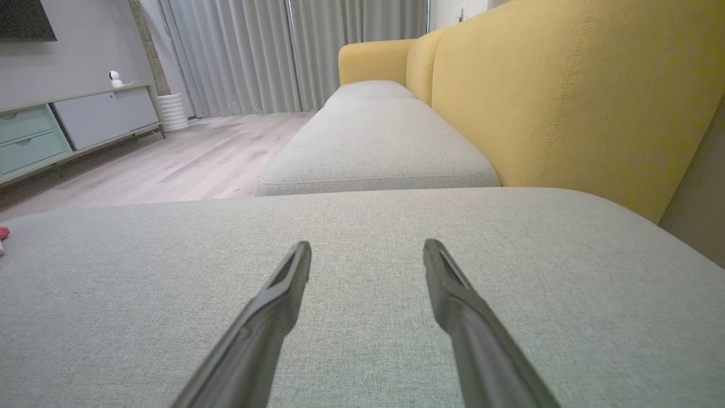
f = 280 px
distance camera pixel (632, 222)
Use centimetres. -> Roughly 33.1 centimetres.
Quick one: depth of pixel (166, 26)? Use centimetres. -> Approximately 312.6 centimetres.
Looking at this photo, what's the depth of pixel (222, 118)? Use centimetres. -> About 348.8 centimetres from the camera.
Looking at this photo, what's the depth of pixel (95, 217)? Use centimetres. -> Roughly 41.2 centimetres.
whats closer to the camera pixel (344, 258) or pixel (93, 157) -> Pixel (344, 258) is closer to the camera.
